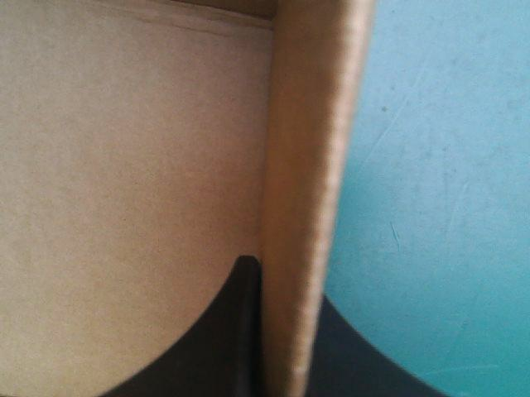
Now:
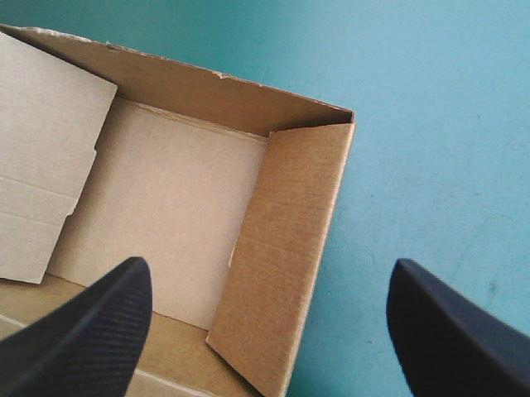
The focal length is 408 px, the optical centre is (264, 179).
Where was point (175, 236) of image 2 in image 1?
[21, 236]
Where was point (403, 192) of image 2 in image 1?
[451, 92]
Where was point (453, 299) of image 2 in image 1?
on the gripper
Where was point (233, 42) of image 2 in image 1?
out of view
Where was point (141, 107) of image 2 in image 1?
out of view
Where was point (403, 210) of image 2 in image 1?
[451, 130]
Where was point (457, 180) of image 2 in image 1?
out of view
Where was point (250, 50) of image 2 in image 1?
out of view
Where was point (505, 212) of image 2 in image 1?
out of view
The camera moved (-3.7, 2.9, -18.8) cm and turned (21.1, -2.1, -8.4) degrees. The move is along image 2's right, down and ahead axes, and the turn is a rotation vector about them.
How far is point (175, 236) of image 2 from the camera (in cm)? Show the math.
In image 1: (21, 236)
Lens distortion: small
With the camera's turn undone = (21, 236) rotated by (-21.1, 2.1, 8.4) degrees = (-2, 360)
Parallax in x = -2 − 175 = -177 px
Pixels from centre = -2 − 264 = -266 px
Depth = (focal length × move right − pixels from centre × move ahead) / parallax = (408 × (-3.7) − (-266) × (-18.8)) / (-177) = (-1509.6 − 5000.8) / (-177) = -6510.4 / (-177) = 36.8 cm
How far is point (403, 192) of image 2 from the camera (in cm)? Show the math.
In image 1: (451, 92)
Lens distortion: small
With the camera's turn undone = (451, 92) rotated by (-21.1, 2.1, 8.4) degrees = (470, 274)
Parallax in y = 274 − 192 = 82 px
Pixels from centre = 274 − 179 = 95 px
Depth = (focal length × move down − pixels from centre × move ahead) / parallax = (408 × 2.9 − 95 × (-18.8)) / 82 = (1183.2 − (-1786)) / 82 = 2969.2 / 82 = 36.2 cm
